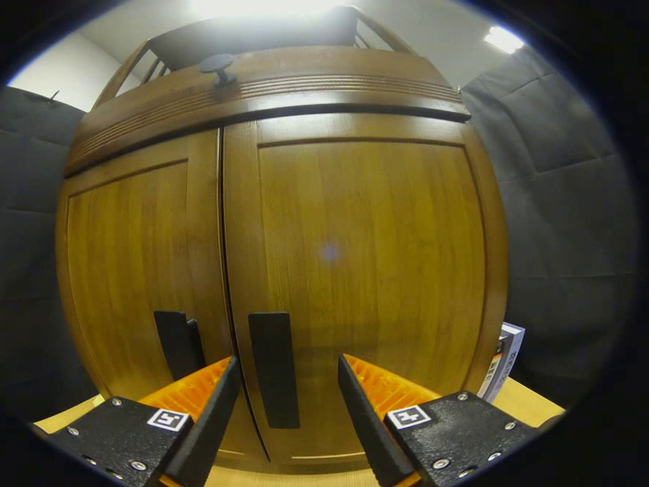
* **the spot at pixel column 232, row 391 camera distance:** 10.8 cm
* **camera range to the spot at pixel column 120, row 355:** 16.8 cm
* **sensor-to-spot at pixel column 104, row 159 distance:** 17.3 cm
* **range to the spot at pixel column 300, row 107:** 19.8 cm
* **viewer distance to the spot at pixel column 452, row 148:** 19.9 cm
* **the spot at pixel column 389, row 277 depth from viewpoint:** 19.2 cm
